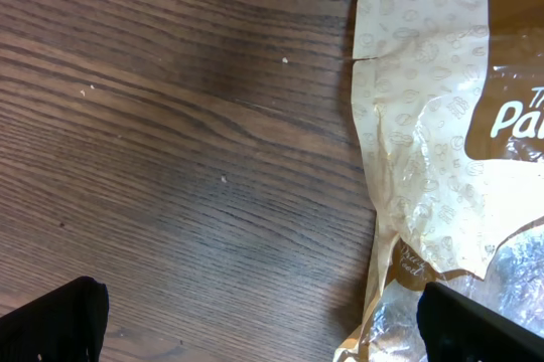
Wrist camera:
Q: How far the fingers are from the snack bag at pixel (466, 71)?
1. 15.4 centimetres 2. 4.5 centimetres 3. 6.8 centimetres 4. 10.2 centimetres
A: 4
